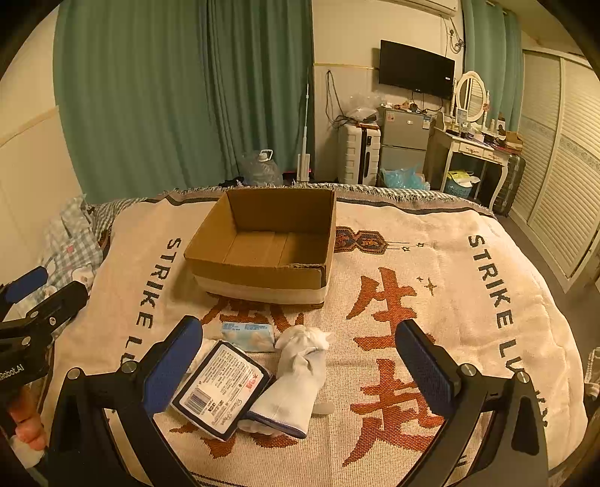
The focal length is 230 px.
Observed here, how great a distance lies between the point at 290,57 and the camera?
1.474m

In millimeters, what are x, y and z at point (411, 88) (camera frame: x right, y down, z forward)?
(977, -1421, 1467)

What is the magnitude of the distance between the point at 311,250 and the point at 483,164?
2459 mm

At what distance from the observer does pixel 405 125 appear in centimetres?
143.8

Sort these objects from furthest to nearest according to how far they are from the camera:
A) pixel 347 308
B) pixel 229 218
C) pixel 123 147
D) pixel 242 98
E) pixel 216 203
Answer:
pixel 242 98, pixel 123 147, pixel 229 218, pixel 216 203, pixel 347 308

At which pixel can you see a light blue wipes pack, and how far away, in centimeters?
(248, 335), 29.8 centimeters

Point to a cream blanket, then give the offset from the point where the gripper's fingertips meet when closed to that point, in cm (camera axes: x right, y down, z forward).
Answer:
(413, 300), offset (20.1, 5.0, 24.2)

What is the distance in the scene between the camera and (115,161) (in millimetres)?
817

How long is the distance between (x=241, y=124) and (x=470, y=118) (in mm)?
2219

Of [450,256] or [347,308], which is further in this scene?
[450,256]

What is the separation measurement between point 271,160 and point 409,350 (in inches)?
69.12

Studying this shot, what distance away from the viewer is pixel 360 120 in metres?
1.501

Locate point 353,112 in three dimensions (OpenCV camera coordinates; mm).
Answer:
(413, -1069, 1504)

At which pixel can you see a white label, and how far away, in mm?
[221, 390], 229 mm

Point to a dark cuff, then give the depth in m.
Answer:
[276, 426], 0.181 m

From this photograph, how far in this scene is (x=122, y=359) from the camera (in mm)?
304

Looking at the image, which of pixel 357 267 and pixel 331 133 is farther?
pixel 331 133

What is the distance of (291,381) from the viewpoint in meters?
0.221

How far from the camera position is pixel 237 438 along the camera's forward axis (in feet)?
0.714

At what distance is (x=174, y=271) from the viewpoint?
440 mm

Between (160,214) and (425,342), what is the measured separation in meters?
0.659

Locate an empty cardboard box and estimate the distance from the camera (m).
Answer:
(263, 247), 0.474 m
